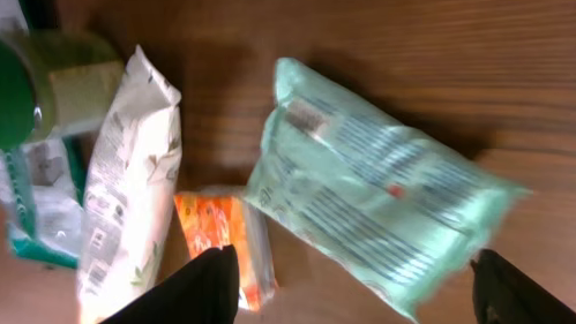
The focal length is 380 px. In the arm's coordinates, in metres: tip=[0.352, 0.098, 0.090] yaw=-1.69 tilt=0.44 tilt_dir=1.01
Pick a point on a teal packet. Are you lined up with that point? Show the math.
Teal packet: at (367, 188)
Where the gripper would land: (410, 180)
Gap right in the picture ≈ -0.018 m
Gap up in the picture ≈ -0.006 m
Picture right, in the arm's axes = (cos(yaw), sin(yaw)) = (cos(-1.69), sin(-1.69)) = (-0.119, -0.993)
Picture up, in the arm's axes = (-sin(yaw), cos(yaw)) = (0.993, -0.119)
Move = gap right × picture right + gap up × picture up = -0.018 × (-0.119, -0.993) + (-0.006) × (0.993, -0.119) = (-0.004, 0.019) m
New position = tip + move = (0.352, 0.098) + (-0.004, 0.019) = (0.348, 0.117) m
Distance to move = √((-0.004)² + 0.019²) = 0.019 m
Lined up (within 0.02 m)? 0.019 < 0.02, so yes
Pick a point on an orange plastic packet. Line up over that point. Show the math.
Orange plastic packet: at (222, 221)
Where the gripper would land: (410, 180)
Gap right in the picture ≈ -0.111 m
Gap up in the picture ≈ -0.047 m
Picture right, in the arm's axes = (cos(yaw), sin(yaw)) = (cos(-1.69), sin(-1.69)) = (-0.119, -0.993)
Picture up, in the arm's axes = (-sin(yaw), cos(yaw)) = (0.993, -0.119)
Move = gap right × picture right + gap up × picture up = -0.111 × (-0.119, -0.993) + (-0.047) × (0.993, -0.119) = (-0.033, 0.116) m
New position = tip + move = (0.352, 0.098) + (-0.033, 0.116) = (0.319, 0.214) m
Distance to move = √((-0.033)² + 0.116²) = 0.121 m
Lined up already (within 0.02 m)? 0.121 ≥ 0.02, so no
